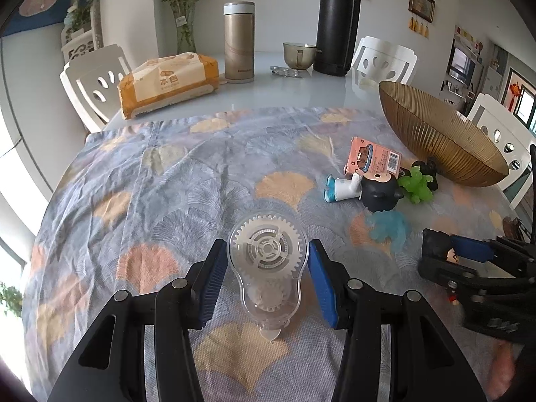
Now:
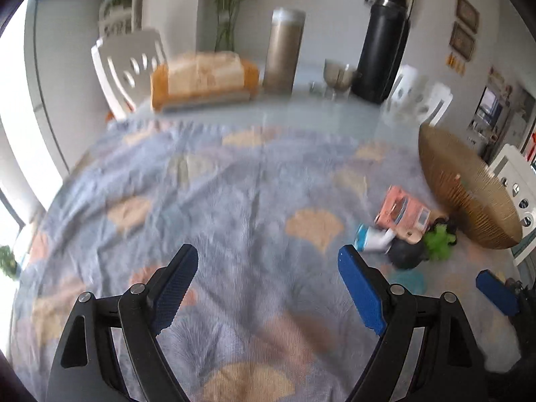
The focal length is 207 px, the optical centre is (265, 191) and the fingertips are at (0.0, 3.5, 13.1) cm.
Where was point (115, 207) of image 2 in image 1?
[99, 205]
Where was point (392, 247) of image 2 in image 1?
[363, 191]
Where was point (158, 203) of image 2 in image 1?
[137, 192]
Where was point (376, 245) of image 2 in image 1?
[346, 192]
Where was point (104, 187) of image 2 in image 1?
[88, 191]
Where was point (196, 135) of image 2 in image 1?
[166, 129]
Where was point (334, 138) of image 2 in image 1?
[297, 110]
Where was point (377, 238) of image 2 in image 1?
[347, 185]
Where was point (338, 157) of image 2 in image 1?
[302, 125]
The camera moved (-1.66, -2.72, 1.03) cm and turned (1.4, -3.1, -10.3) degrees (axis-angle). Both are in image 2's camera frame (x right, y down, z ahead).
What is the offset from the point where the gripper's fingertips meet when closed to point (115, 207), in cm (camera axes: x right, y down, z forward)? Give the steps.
Same point in image 1: (99, 205)
Lens distortion: too large to triangulate
Depth ~ 16.1 cm
Right of the camera ~ -14.6 cm
Down from the camera ~ 1.6 cm
From the fingertips = (right, down, depth) - fingertips = (-14.6, 1.6, 16.1) - (0.0, 3.5, 13.1) = (-14.6, -1.9, 3.0) cm
Would closing now pinch that exact spot? no
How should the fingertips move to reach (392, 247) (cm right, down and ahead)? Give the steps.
Same point in image 1: (363, 191)
Lens distortion: too large to triangulate
Depth ~ 14.4 cm
Right of the camera ~ 10.6 cm
Down from the camera ~ 4.7 cm
From the fingertips = (right, down, depth) - fingertips = (10.6, 4.7, 14.4) - (0.0, 3.5, 13.1) = (10.6, 1.2, 1.3) cm
Would closing now pinch that exact spot? no
